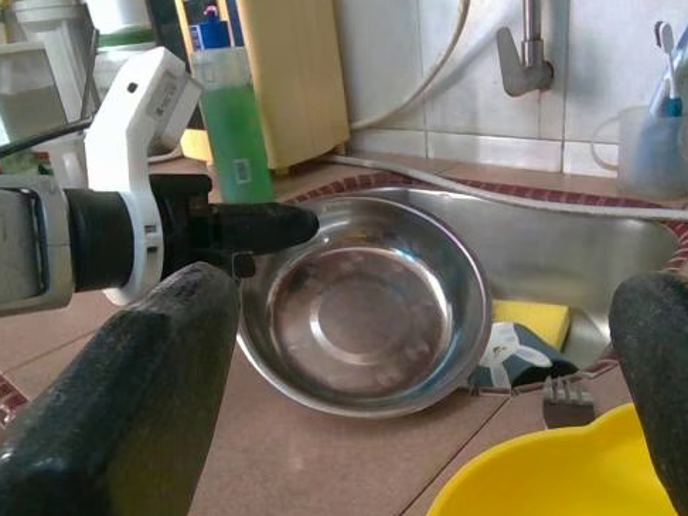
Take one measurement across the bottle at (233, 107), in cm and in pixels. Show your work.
Real size ≈ 5.8 cm
Edges: (202, 114), (256, 103)
Size in the image = sqrt((256 - 202)^2 + (114 - 103)^2) = 55 px
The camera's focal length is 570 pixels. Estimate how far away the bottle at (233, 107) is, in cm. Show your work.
Distance = focal length * real size / size in the image = 570 * 5.8 / 55 = 60.1 cm
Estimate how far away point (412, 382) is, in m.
0.313
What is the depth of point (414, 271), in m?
0.354
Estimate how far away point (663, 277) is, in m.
0.091
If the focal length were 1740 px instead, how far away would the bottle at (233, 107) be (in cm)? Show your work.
Distance = focal length * real size / size in the image = 1740 * 5.8 / 55 = 183.5 cm
